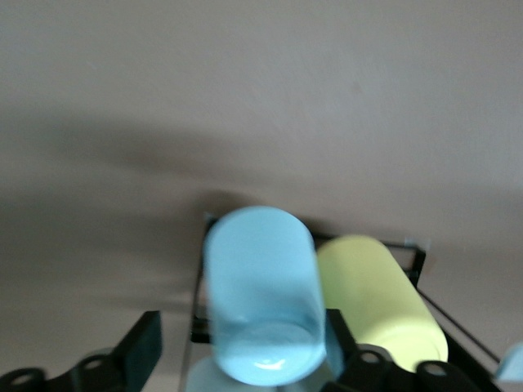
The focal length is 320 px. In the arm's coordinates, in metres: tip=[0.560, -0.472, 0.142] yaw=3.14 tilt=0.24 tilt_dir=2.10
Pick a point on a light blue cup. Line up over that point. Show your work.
Light blue cup: at (267, 310)
Where the gripper would land: (244, 319)
Gap right in the picture ≈ 0.012 m
Gap up in the picture ≈ 0.009 m
Picture right, in the arm's axes = (cos(yaw), sin(yaw)) = (cos(3.14), sin(3.14)) = (-1.000, 0.002)
Picture up, in the arm's axes = (-sin(yaw), cos(yaw)) = (-0.002, -1.000)
Move = gap right × picture right + gap up × picture up = 0.012 × (-1.000, 0.002) + 0.009 × (-0.002, -1.000) = (-0.012, -0.009) m
Target = tip + move = (0.560, -0.472) + (-0.012, -0.009) = (0.548, -0.481) m
Length of the move = √((-0.012)² + (-0.009)²) = 0.015 m
Lined up before moving (within 0.02 m)? 0.015 < 0.02, so yes
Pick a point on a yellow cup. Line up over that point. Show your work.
Yellow cup: at (365, 285)
Where the gripper would land: (244, 319)
Gap right in the picture ≈ 0.077 m
Gap up in the picture ≈ -0.002 m
Picture right, in the arm's axes = (cos(yaw), sin(yaw)) = (cos(3.14), sin(3.14)) = (-1.000, 0.002)
Picture up, in the arm's axes = (-sin(yaw), cos(yaw)) = (-0.002, -1.000)
Move = gap right × picture right + gap up × picture up = 0.077 × (-1.000, 0.002) + (-0.002) × (-0.002, -1.000) = (-0.077, 0.002) m
Target = tip + move = (0.560, -0.472) + (-0.077, 0.002) = (0.483, -0.470) m
Length of the move = √((-0.077)² + 0.002²) = 0.077 m
Lined up before moving (within 0.02 m)? 0.077 ≥ 0.02, so no
